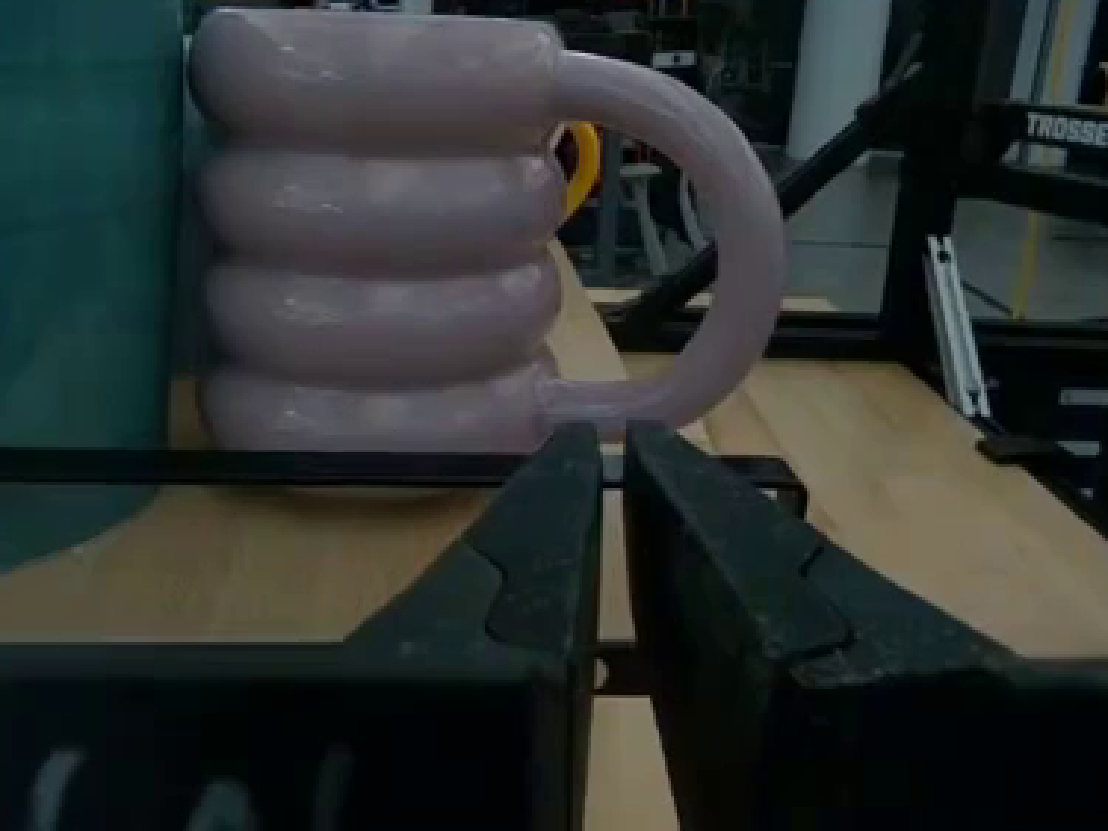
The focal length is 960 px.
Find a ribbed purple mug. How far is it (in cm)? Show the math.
Position in the image: (370, 243)
Edge pixels: (211, 230), (784, 230)
Size in pixels = 784 - 211 = 573 px
Real size ≈ 12.0 cm
Depth = focal length · real size / size in pixels = 960 · 12.0 / 573 = 20.1 cm
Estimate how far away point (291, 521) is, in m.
0.200
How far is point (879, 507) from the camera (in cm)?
54.6
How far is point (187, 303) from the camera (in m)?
0.215
